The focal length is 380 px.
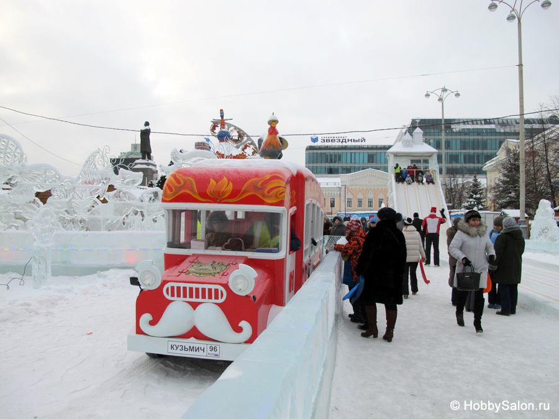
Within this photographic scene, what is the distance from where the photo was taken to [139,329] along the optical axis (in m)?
4.59

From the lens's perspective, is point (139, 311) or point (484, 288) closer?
point (139, 311)

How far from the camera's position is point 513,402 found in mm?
3590

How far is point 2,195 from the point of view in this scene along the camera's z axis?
10992 mm

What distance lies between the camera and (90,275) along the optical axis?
10547mm

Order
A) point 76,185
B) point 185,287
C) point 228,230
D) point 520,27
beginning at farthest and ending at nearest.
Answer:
point 520,27, point 76,185, point 228,230, point 185,287

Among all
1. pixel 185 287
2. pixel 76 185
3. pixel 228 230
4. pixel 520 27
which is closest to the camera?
pixel 185 287

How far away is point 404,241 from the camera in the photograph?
212 inches

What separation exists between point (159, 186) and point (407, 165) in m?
24.4

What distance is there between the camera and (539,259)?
1201 cm

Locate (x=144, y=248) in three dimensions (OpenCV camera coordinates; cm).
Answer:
(-406, 118, 1148)

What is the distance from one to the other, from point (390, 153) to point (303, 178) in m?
31.9

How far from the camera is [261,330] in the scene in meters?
4.48

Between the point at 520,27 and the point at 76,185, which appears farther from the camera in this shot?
the point at 520,27

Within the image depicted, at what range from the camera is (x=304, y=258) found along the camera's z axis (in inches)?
254

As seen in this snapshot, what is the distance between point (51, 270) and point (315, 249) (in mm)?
7313

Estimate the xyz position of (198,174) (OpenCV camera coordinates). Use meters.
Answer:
(-1.14, -0.50, 5.38)

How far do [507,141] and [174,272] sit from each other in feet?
179

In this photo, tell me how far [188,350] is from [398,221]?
337cm

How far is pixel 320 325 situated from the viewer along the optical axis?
2980mm

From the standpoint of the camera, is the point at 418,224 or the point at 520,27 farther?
the point at 520,27

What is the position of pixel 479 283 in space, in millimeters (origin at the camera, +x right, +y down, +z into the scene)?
(2907, 1073, 5543)

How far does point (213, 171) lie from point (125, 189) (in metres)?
10.1
